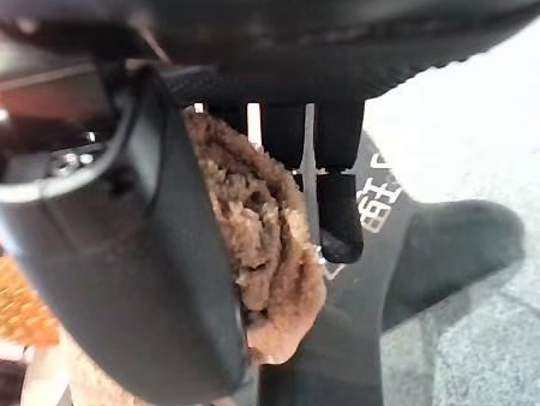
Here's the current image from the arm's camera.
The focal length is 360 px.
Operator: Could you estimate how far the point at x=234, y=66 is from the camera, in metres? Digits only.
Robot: 0.063
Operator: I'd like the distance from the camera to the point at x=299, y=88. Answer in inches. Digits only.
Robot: 3.2
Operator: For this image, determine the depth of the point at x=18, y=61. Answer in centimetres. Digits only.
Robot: 4.9
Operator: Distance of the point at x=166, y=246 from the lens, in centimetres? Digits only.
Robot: 6.3
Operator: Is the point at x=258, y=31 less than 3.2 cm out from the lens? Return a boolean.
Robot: false
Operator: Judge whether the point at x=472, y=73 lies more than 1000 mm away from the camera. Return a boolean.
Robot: false
